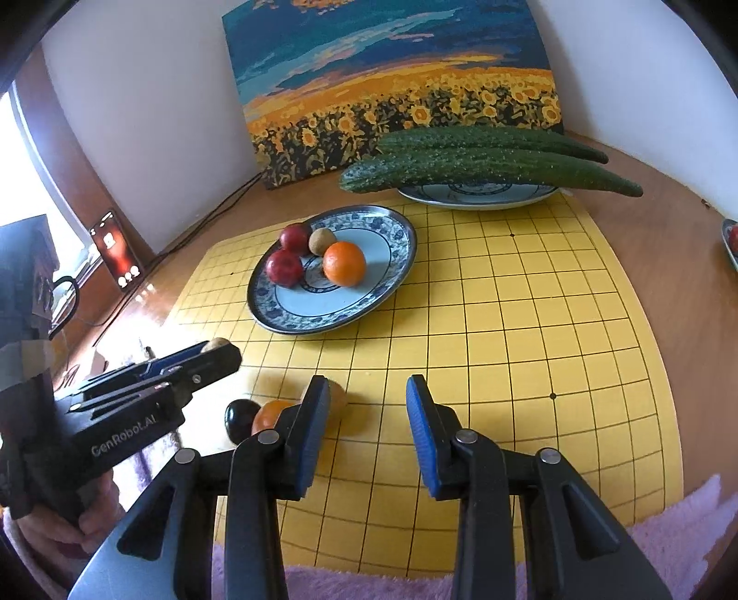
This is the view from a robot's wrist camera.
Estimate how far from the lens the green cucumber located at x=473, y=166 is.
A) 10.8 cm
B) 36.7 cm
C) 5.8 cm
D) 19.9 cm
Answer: D
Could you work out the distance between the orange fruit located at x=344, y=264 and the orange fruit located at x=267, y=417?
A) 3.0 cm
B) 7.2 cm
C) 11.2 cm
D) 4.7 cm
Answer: C
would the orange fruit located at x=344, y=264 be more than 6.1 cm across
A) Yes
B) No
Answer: B
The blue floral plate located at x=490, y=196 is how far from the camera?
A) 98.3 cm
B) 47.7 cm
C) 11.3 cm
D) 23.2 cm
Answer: D
